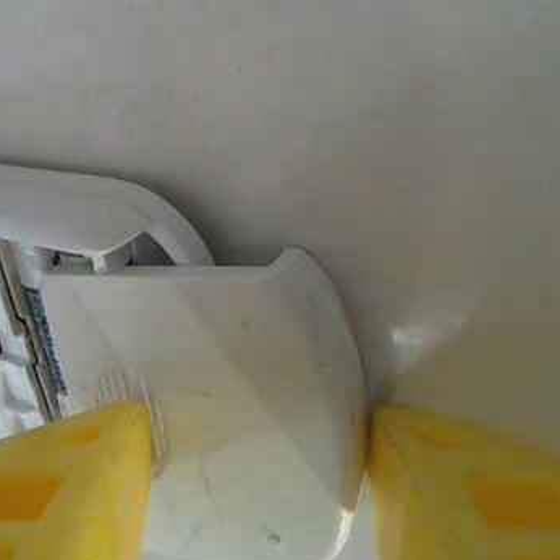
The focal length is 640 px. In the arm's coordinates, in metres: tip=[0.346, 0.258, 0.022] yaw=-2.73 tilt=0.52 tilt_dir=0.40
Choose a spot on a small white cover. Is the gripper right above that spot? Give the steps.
Small white cover: at (222, 416)
Spot straight below the gripper: (260, 432)
Gap right in the image ≈ -0.002 m
Gap up in the image ≈ 0.007 m
Image right, in the arm's axes = (cos(yaw), sin(yaw)) = (cos(-2.73), sin(-2.73)) = (-0.916, -0.400)
Image up, in the arm's axes = (-sin(yaw), cos(yaw)) = (0.400, -0.916)
Move = gap right * image right + gap up * image up = -0.002 * (-0.916, -0.400) + 0.007 * (0.400, -0.916) = (0.005, -0.006) m
Goal = tip + move = (0.346, 0.258) + (0.005, -0.006) = (0.351, 0.252) m
Length of the move = sqrt(0.005^2 + (-0.006)^2) = 0.008 m
Lined up (within 0.02 m)? 0.008 < 0.02, so yes
